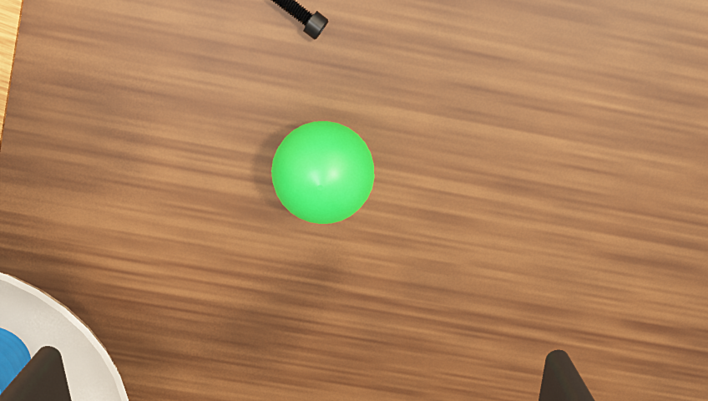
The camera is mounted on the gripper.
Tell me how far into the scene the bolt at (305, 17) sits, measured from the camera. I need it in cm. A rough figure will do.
20 cm
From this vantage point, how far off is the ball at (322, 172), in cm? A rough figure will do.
19 cm
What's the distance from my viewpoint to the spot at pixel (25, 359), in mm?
249 mm
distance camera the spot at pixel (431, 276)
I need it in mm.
247 mm
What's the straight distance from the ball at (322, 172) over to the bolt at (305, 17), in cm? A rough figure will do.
6 cm
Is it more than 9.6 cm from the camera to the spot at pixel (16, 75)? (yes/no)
yes
